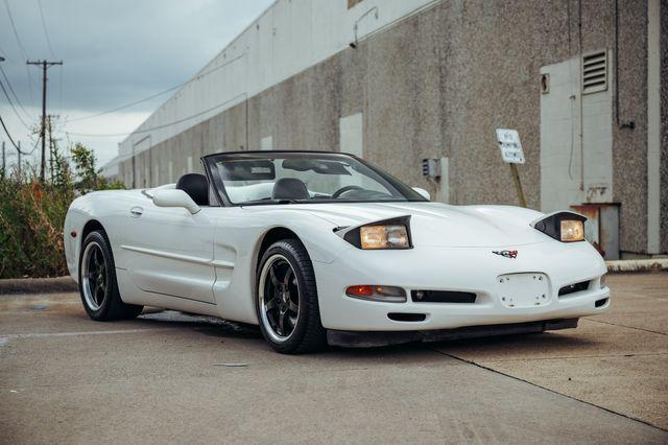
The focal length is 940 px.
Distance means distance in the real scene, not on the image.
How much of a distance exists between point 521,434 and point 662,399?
0.83 metres

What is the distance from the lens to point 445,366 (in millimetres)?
4625

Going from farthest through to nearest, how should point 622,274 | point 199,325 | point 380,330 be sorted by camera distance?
point 622,274 > point 199,325 > point 380,330

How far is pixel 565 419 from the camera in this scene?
3.48 metres

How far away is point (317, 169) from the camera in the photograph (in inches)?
248

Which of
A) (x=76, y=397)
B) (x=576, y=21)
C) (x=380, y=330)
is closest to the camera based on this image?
(x=76, y=397)

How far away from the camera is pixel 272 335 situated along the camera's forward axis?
5.21 meters

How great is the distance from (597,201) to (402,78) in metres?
7.36

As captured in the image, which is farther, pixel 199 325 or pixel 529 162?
pixel 529 162

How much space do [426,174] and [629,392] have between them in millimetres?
13727

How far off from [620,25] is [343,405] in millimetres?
9442

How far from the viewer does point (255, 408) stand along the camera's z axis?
3.76 metres

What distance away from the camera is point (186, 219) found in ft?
20.0

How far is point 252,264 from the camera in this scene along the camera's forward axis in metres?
5.43

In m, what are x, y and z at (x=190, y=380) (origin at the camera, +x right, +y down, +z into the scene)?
(-0.67, 0.74, 4.41)

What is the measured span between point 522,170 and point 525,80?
1368 mm

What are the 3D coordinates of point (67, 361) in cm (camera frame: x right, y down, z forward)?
(-143, 75, 504)

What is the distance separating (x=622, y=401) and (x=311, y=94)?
71.6 ft

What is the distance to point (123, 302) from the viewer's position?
6.93 meters

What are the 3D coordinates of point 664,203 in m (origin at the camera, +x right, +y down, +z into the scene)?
(3.97, -0.23, 11.31)

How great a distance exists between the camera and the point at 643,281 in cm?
924

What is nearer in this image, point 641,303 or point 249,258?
point 249,258
